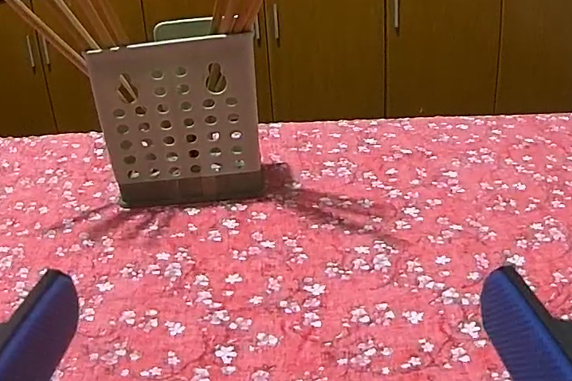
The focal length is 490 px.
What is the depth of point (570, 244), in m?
0.320
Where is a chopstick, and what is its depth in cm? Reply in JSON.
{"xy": [253, 1], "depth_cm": 34.5}
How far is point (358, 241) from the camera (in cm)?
35.2
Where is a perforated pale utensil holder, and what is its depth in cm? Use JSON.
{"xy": [187, 142], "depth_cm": 39.2}
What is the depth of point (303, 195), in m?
0.415
